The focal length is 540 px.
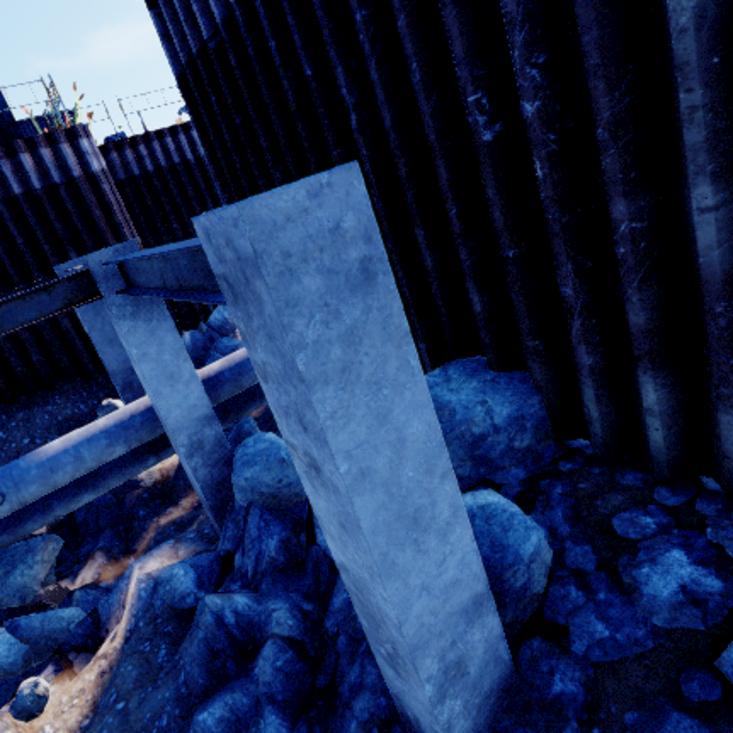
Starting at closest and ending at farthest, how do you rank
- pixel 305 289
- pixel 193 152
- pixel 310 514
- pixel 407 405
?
pixel 305 289 → pixel 407 405 → pixel 310 514 → pixel 193 152

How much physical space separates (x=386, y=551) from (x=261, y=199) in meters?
1.77

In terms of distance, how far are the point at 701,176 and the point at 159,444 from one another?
883 cm

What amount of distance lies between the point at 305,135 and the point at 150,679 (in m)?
5.94

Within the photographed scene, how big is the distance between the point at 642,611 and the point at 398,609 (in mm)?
1605

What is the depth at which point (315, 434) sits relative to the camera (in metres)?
2.55

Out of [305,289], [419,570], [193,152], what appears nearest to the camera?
[305,289]

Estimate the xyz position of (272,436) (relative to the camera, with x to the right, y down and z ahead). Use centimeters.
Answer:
(-118, 87, 681)

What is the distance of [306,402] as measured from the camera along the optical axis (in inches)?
96.1

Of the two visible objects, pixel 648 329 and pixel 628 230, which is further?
pixel 648 329

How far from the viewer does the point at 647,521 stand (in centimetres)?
391

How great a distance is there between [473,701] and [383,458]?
171cm

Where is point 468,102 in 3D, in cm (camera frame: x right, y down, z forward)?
(75, -196, 401)

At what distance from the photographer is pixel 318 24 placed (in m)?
5.12

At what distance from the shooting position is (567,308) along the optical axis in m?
4.18

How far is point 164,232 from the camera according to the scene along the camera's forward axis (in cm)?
1945

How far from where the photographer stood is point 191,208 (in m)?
20.0

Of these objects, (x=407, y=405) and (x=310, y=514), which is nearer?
(x=407, y=405)

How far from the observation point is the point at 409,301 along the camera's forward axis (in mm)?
5789

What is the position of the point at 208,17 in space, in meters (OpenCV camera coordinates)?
(-1.95, -4.29, 6.52)

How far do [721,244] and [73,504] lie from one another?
9.42m

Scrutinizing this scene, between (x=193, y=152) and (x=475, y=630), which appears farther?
(x=193, y=152)

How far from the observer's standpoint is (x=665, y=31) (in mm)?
2878
